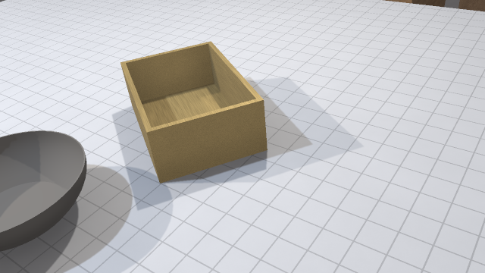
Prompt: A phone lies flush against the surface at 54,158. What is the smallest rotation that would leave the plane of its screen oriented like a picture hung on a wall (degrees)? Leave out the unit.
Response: 40

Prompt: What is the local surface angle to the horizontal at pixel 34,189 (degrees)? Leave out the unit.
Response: 0

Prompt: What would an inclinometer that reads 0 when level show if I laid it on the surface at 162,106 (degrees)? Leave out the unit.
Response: 0

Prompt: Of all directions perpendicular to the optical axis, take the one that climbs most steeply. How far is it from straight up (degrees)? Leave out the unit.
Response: 35

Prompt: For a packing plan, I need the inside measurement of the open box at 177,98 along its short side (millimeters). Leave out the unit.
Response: 99

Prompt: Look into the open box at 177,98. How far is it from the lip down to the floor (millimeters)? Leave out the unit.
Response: 53

